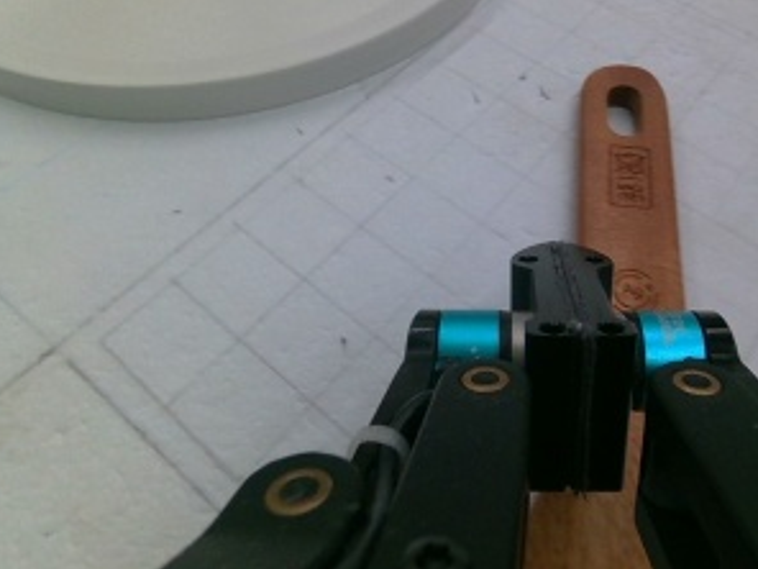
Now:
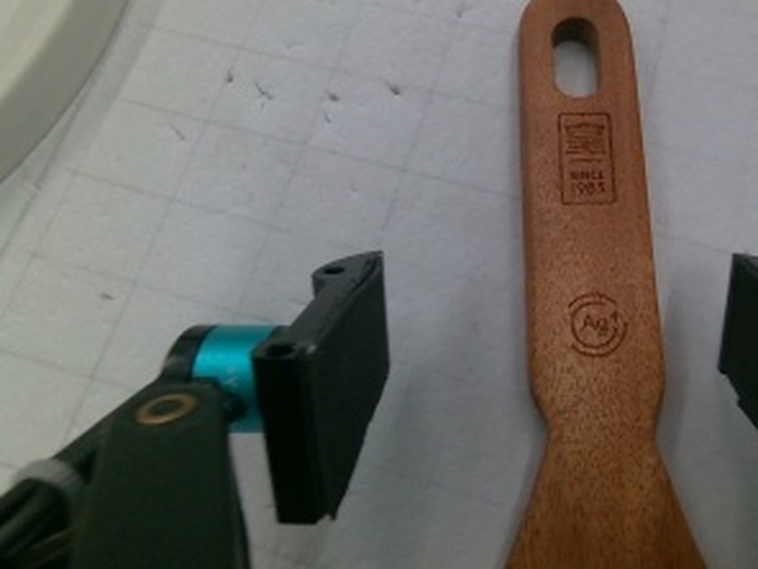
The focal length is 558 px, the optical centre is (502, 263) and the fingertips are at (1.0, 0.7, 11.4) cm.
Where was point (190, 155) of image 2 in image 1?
[480, 113]
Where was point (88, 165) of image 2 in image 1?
[407, 96]
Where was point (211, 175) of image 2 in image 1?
[490, 130]
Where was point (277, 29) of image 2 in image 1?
[566, 60]
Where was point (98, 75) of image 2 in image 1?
[432, 47]
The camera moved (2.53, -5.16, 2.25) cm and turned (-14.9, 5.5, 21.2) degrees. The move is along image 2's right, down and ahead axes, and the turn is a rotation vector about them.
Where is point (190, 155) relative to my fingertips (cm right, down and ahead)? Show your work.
Same point in image 1: (480, 113)
Lens distortion: small
Without the rotation = (480, 113) rotated by (14.9, -5.5, -21.2) degrees = (333, -26)
Disparity in y = -26 − 155 = -181 px
Pixels from centre = -26 − 263 = -289 px
Depth = (focal length × move down − pixels from centre × move ahead) ÷ disparity = (558 × (-5.16) − (-289) × 2.25) ÷ (-181) = (-2879.28 − (-650.25)) ÷ (-181) = -2229.03 ÷ (-181) = 12.3 cm
Right of the camera = (x − centre x) × depth ÷ focal length = (190 − 502) × 12.3 ÷ 558 = -6.9 cm
Down from the camera = (y − centre y) × depth ÷ focal length = (155 − 263) × 12.3 ÷ 558 = -2.4 cm
From the fingertips = (right, down, depth) − fingertips = (-6.9, -2.4, 12.3) − (1.0, 0.7, 11.4) = (-7.9, -3.1, 0.9) cm
Would the fingertips close on that exact spot? no
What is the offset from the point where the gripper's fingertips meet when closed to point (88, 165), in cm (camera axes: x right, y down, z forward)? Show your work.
Same point in image 1: (407, 96)
Lens distortion: small
Without the rotation = (407, 96) rotated by (14.9, -5.5, -21.2) degrees = (246, -18)
Disparity in y = -18 − 165 = -183 px
Pixels from centre = -18 − 263 = -281 px
Depth = (focal length × move down − pixels from centre × move ahead) ÷ disparity = (558 × (-5.16) − (-281) × 2.25) ÷ (-183) = (-2879.28 − (-632.25)) ÷ (-183) = -2247.03 ÷ (-183) = 12.3 cm
Right of the camera = (x − centre x) × depth ÷ focal length = (88 − 502) × 12.3 ÷ 558 = -9.1 cm
Down from the camera = (y − centre y) × depth ÷ focal length = (165 − 263) × 12.3 ÷ 558 = -2.2 cm
From the fingertips = (right, down, depth) − fingertips = (-9.1, -2.2, 12.3) − (1.0, 0.7, 11.4) = (-10.1, -2.9, 0.9) cm
Would the fingertips close on that exact spot? no
